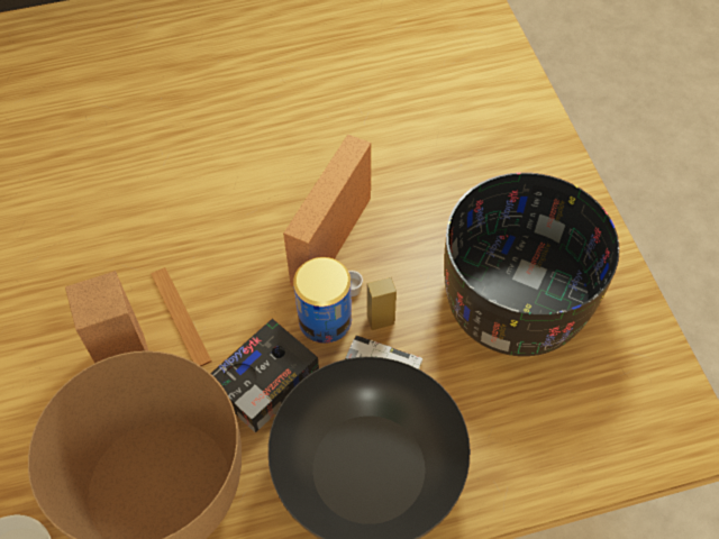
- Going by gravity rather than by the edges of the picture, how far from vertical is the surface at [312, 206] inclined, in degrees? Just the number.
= 90
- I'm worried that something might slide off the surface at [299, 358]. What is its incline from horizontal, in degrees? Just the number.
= 0
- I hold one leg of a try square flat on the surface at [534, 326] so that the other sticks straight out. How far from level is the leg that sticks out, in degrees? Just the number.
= 1
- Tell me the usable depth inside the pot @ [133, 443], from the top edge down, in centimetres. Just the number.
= 14.4
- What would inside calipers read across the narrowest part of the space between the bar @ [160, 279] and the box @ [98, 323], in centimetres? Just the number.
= 4.4
